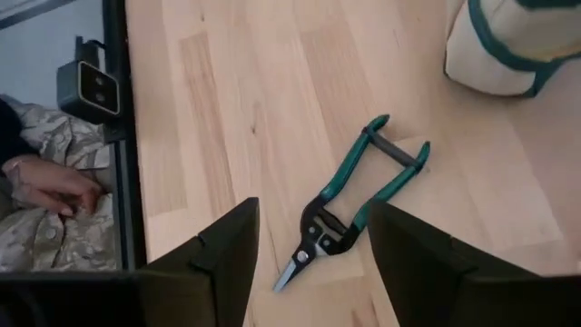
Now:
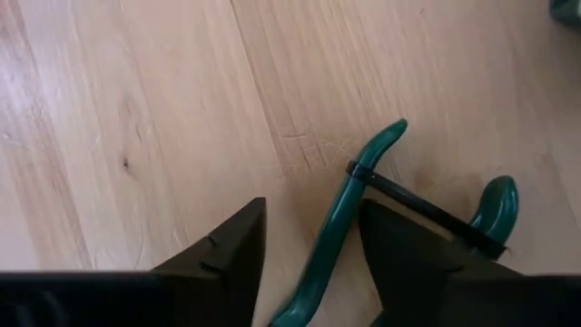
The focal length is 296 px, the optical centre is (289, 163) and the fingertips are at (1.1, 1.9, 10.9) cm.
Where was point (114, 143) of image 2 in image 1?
[249, 121]
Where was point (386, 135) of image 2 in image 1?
[379, 119]
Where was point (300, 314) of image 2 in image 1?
[330, 193]
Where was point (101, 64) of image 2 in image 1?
[246, 88]
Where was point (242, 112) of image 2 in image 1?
[310, 106]
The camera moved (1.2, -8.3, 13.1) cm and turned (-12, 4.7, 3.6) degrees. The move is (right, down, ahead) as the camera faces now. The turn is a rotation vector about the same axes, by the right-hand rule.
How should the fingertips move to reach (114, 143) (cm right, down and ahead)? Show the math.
In image 1: (249, 121)
Lens distortion: small
Without the rotation = (249, 121) rotated by (12, -4.7, -3.6) degrees = (216, 57)
Shift in x = 216 - 114 = 102 px
Pixels from centre = 216 - 289 = -73 px
Depth = (focal length · move right - pixels from centre · move ahead) / shift = (296 · 1.2 - (-73) · 13.1) / 102 = (355.2 - (-956.3)) / 102 = 1311.5 / 102 = 12.9 cm
Right of the camera = (x - centre x) · depth / focal length = (114 - 289) · 12.9 / 296 = -7.6 cm
Down from the camera = (y - centre y) · depth / focal length = (143 - 163) · 12.9 / 296 = -0.9 cm
Offset = (right, down, depth) - fingertips = (-7.6, -0.9, 12.9) - (1.1, 1.9, 10.9) = (-8.7, -2.8, 2.0) cm
If I closed now, would that point be between the fingertips? no
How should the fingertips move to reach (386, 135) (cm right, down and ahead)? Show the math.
In image 1: (379, 119)
Lens distortion: small
Without the rotation = (379, 119) rotated by (12, -4.7, -3.6) degrees = (352, 49)
Shift in y = 49 - 135 = -86 px
Pixels from centre = 49 - 163 = -114 px
Depth = (focal length · move down - pixels from centre · move ahead) / shift = (296 · (-8.3) - (-114) · 13.1) / (-86) = (-2456.8 - (-1493.4)) / (-86) = -963.4 / (-86) = 11.2 cm
Right of the camera = (x - centre x) · depth / focal length = (386 - 289) · 11.2 / 296 = 3.7 cm
Down from the camera = (y - centre y) · depth / focal length = (135 - 163) · 11.2 / 296 = -1.1 cm
Offset = (right, down, depth) - fingertips = (3.7, -1.1, 11.2) - (1.1, 1.9, 10.9) = (2.6, -3.0, 0.3) cm
If I closed now, would that point be between the fingertips? no
